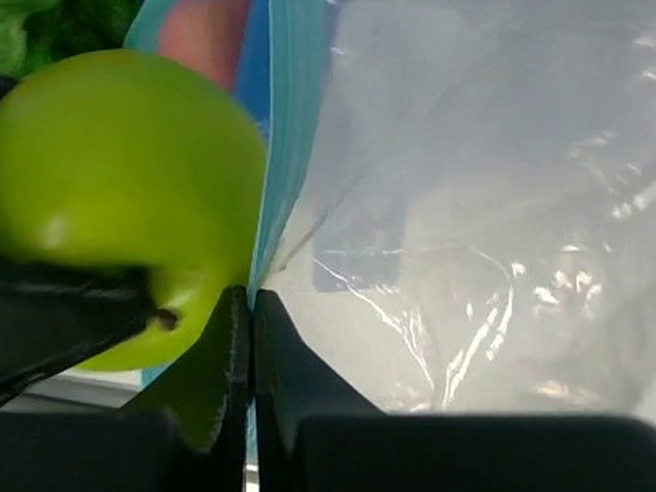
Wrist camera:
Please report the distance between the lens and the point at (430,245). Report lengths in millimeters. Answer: 331 mm
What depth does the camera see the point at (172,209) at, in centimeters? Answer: 13.3 cm
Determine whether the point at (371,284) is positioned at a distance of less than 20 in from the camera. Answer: yes
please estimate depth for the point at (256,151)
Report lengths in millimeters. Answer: 153 mm
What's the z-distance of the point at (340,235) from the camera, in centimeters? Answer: 32.8 cm
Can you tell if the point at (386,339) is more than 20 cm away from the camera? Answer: yes
